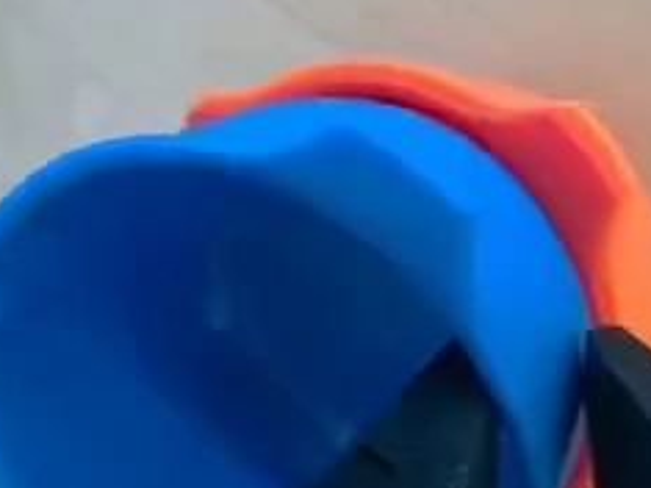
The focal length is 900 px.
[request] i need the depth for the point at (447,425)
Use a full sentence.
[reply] The point at (447,425) has a depth from the camera of 7.8 centimeters.
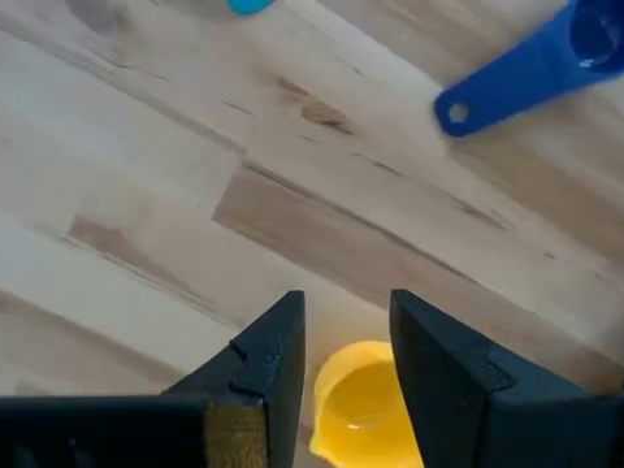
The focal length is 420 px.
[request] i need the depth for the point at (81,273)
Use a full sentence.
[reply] The point at (81,273) has a depth from the camera of 23.3 centimeters.
